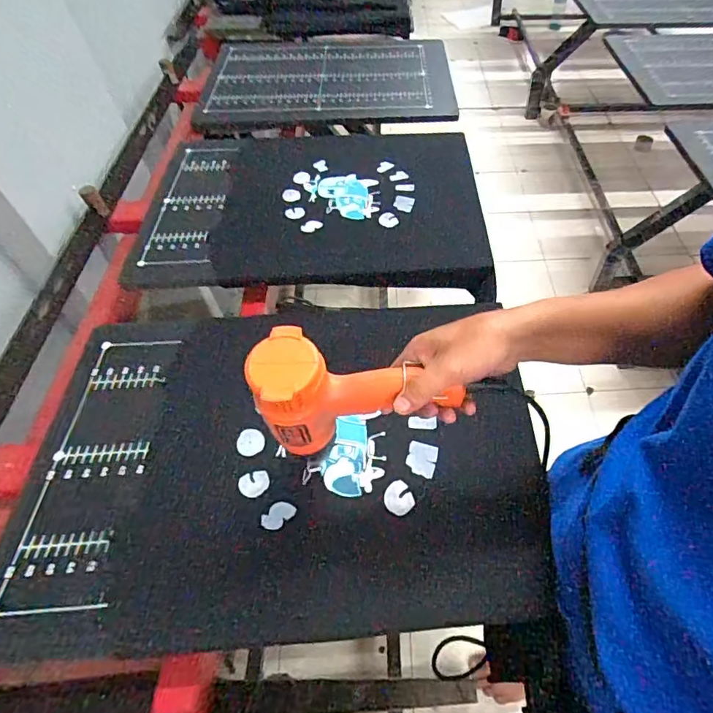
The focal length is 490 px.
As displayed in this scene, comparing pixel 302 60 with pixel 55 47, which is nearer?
pixel 55 47

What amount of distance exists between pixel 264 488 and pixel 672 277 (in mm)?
488

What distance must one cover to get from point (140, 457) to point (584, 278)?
77.84 inches

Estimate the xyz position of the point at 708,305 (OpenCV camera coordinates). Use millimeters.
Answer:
(293, -42, 368)

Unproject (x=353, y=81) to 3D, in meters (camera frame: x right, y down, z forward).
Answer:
(-0.008, -0.693, 1.157)

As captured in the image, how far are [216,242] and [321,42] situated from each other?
83.2 centimetres

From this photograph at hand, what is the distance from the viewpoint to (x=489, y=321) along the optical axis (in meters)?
0.408

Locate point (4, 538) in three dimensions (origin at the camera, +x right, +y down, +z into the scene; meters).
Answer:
(-0.371, 0.187, 0.616)

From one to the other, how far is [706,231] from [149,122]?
215.3 cm

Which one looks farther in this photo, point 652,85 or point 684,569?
point 652,85

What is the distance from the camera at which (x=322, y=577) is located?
55.4cm

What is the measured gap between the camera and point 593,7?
5.019 feet

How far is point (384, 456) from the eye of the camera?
614 millimetres

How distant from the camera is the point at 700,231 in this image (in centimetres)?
189.4

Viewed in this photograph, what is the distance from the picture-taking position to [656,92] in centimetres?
107.9

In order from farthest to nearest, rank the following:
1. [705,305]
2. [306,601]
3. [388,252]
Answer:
[388,252]
[306,601]
[705,305]

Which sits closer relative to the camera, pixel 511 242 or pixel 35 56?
pixel 35 56

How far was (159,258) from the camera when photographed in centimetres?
85.0

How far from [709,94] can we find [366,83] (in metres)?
0.893

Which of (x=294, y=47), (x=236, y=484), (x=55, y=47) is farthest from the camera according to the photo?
(x=294, y=47)

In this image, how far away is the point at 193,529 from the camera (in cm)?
59.5

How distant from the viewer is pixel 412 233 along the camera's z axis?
2.825 ft

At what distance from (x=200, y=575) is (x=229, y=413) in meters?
0.184
